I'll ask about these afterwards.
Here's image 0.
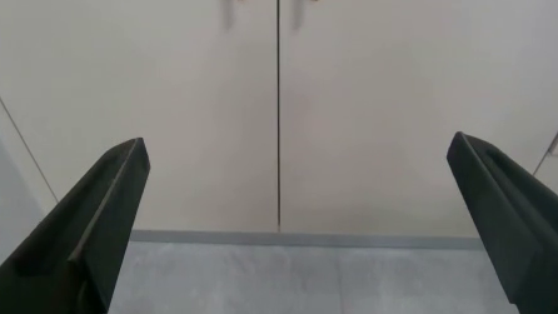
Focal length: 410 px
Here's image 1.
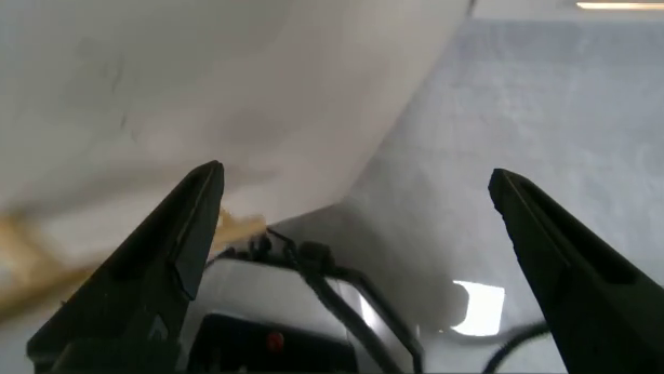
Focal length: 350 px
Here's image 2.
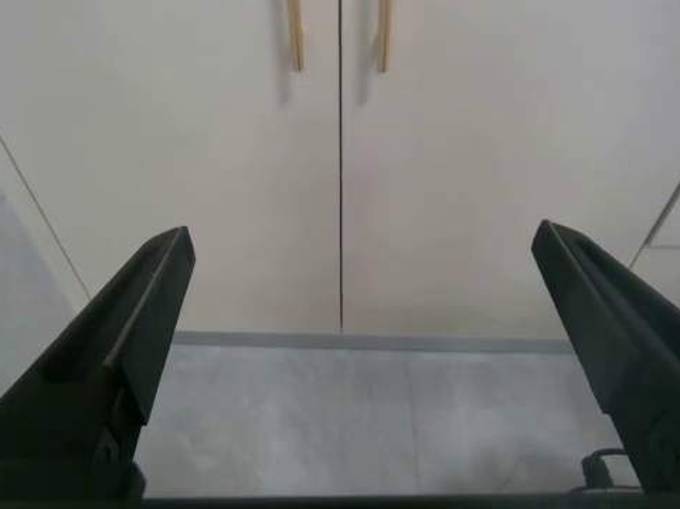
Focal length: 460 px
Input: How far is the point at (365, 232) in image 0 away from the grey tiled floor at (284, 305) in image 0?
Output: I get 20.6 centimetres.
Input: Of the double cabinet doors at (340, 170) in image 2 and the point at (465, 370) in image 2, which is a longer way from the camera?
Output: Looks like the point at (465, 370) in image 2.
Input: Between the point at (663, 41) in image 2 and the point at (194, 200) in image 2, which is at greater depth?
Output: I think the point at (194, 200) in image 2.
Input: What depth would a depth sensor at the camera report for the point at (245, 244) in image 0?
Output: Approximately 84.8 centimetres.
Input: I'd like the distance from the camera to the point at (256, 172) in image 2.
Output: The depth is 54.4 centimetres.
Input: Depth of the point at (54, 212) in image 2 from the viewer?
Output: Estimated at 59.1 centimetres.
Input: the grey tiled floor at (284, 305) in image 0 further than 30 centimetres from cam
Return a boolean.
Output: true
